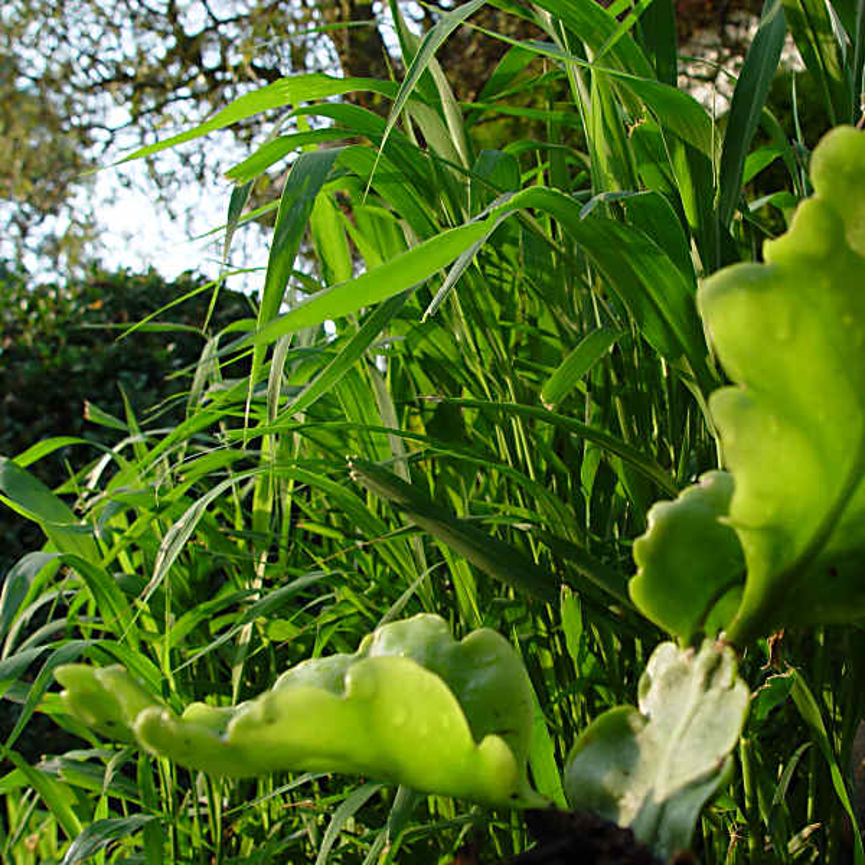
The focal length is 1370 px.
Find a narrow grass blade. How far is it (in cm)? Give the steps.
Position in the image: (267, 103)
Opposite edges: (117, 163), (391, 82)
Size in the image = √((391 - 117)² + (163 - 82)²) = 286 px
Real size ≈ 16.0 cm
Distance from the camera = focal length · real size / size in the image = 1370 · 16.0 / 286 = 76.6 cm
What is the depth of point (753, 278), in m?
0.362
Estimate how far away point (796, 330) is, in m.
0.367
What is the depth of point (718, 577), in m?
0.397
